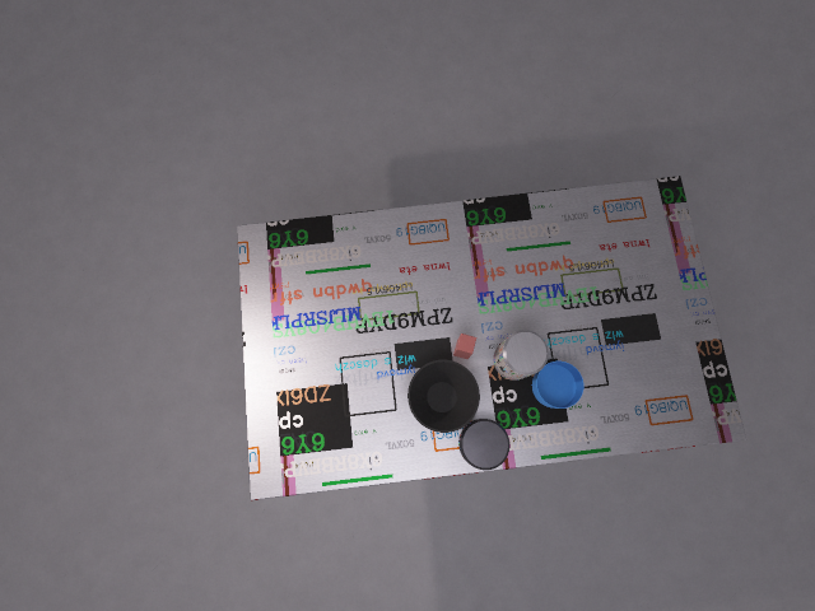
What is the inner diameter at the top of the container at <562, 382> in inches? 3.1
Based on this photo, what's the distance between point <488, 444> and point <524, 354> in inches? 6.7
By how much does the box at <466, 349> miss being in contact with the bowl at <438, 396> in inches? 0.7
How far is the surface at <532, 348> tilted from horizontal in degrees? 0
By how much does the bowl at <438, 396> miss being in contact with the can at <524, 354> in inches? 2.0
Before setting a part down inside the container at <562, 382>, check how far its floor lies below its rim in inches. 1.4
